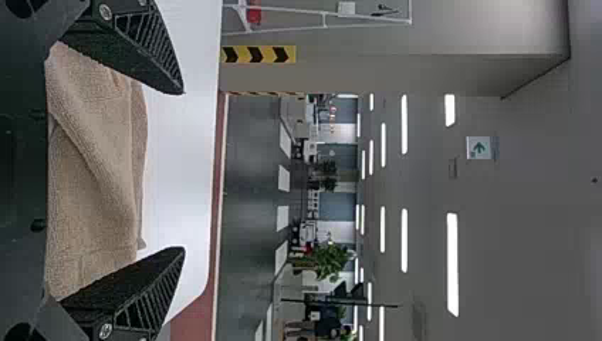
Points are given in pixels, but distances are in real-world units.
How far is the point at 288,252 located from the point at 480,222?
6066 millimetres

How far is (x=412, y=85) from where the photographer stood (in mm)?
2709

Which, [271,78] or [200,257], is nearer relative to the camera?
[200,257]

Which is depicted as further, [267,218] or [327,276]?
[327,276]

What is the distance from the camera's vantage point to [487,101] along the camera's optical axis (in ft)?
10.406

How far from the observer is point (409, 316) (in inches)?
226.92

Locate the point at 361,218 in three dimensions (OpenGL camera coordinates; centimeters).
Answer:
(156.5, -137.3, -867.1)

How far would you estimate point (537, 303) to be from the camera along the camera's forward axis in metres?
2.373

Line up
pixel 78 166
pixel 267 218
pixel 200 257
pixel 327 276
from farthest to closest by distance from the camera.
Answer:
1. pixel 327 276
2. pixel 267 218
3. pixel 200 257
4. pixel 78 166

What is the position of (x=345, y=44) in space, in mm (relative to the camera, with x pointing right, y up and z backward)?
(288, 894, -2209)

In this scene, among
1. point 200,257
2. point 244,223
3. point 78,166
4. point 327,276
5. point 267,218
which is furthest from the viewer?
point 327,276

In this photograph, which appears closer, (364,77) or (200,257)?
(200,257)

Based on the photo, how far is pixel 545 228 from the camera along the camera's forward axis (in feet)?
7.544

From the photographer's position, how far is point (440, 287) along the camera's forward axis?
14.074ft

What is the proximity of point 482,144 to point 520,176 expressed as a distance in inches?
19.36

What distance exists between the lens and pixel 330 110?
888.0 centimetres

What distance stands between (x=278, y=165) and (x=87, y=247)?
21.319 ft

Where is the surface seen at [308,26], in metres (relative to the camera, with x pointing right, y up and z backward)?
(0.023, 1.040, -2.235)

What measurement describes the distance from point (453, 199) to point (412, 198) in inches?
74.47

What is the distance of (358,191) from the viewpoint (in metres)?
8.811

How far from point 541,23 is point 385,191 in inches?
247.93

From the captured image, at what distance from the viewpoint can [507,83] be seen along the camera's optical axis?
256.1 centimetres

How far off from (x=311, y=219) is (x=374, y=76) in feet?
22.387
